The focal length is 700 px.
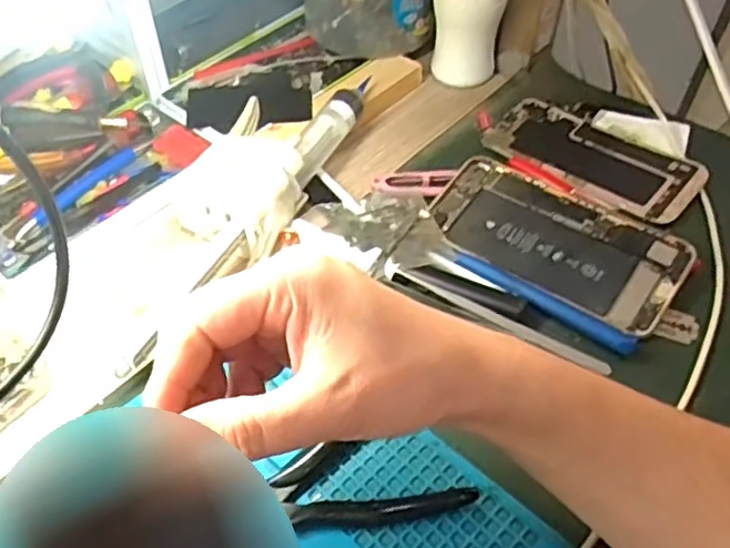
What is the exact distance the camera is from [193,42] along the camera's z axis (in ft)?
1.994

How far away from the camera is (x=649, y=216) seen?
1.556 ft

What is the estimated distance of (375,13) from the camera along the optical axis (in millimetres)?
545

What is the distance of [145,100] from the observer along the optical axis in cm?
54.1

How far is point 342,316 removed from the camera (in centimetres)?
24.6

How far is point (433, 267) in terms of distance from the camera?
1.421 feet

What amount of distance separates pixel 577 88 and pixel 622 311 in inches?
8.88

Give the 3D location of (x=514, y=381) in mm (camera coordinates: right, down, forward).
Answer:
(55, 40, 262)

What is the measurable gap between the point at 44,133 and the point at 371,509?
342mm

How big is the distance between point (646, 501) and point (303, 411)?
0.146 m

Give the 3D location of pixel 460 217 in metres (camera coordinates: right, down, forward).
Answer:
(0.062, -0.036, 0.465)

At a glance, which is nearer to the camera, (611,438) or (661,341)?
(611,438)

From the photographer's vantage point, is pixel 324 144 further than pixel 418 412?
Yes

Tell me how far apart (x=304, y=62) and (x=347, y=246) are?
0.736 ft

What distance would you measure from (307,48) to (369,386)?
430 mm

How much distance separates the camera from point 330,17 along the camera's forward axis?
0.560 meters

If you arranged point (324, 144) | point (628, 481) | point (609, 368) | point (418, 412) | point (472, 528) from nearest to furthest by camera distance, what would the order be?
point (418, 412), point (628, 481), point (472, 528), point (609, 368), point (324, 144)

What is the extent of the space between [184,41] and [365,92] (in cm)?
18.1

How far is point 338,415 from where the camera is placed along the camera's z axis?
0.235 m

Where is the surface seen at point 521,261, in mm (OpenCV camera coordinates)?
(97, -8, 442)

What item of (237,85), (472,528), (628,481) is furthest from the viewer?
(237,85)

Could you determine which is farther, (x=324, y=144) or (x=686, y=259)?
(x=324, y=144)

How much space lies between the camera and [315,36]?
0.583 m
